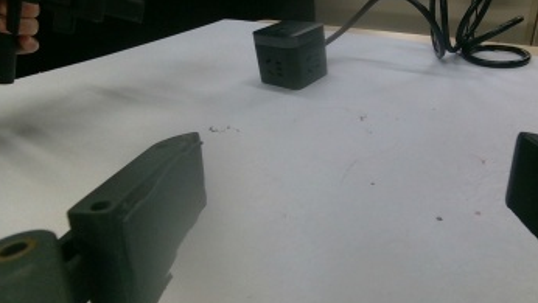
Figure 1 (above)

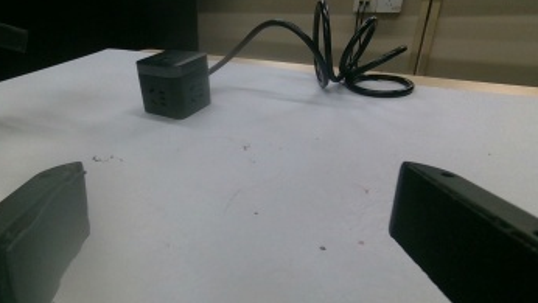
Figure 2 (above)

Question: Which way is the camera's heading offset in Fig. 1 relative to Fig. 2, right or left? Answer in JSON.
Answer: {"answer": "left"}

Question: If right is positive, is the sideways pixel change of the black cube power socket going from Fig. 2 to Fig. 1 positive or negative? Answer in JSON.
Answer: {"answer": "positive"}

